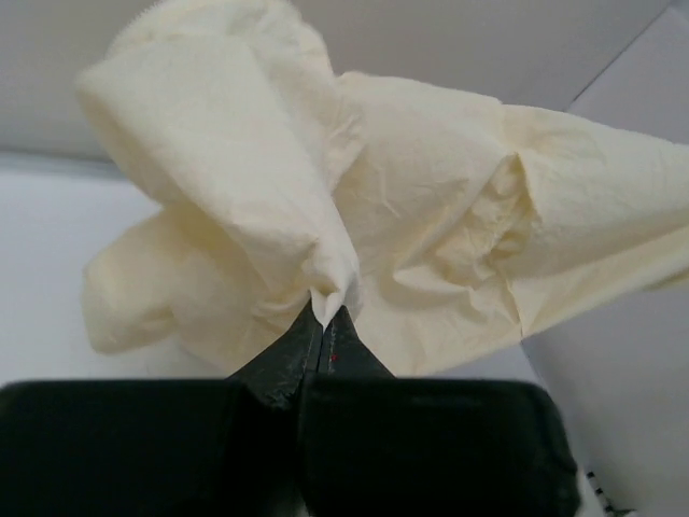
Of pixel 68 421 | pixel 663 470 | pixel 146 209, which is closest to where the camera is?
pixel 68 421

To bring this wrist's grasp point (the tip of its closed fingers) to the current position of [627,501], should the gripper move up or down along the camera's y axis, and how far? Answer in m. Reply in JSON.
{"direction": "down", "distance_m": 0.432}

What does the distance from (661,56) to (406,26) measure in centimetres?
48.6

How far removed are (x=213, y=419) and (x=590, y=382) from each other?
3.237 feet

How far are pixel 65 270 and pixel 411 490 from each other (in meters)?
0.636

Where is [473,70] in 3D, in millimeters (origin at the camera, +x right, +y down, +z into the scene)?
(222, -331, 726)

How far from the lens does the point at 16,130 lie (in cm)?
61.1

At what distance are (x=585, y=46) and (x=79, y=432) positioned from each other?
0.930m

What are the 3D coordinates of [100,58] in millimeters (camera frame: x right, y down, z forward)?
(-322, -269, 553)

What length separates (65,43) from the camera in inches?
20.64

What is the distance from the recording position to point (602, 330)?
32.64 inches

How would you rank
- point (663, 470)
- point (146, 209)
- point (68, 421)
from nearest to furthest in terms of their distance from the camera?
point (68, 421), point (146, 209), point (663, 470)

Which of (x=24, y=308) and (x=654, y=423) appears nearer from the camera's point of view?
(x=24, y=308)

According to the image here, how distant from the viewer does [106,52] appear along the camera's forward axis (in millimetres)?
546

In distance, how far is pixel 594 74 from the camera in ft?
2.682

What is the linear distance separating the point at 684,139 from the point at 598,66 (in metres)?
0.209

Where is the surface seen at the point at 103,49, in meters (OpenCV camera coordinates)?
(-0.312, -0.277, 0.542)

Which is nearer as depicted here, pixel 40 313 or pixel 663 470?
pixel 40 313

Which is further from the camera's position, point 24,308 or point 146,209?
point 146,209

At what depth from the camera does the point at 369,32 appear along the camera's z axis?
61.4 centimetres

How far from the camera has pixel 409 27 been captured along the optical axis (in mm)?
620

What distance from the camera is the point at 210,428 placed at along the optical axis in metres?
0.035

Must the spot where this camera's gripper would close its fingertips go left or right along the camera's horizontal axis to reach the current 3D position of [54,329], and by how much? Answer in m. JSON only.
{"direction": "left", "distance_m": 0.344}

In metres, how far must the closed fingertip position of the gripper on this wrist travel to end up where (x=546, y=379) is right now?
0.870

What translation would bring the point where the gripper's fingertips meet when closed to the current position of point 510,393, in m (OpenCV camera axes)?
(0.020, -0.006, -0.115)

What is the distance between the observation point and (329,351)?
0.097 meters

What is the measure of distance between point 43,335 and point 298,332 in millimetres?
522
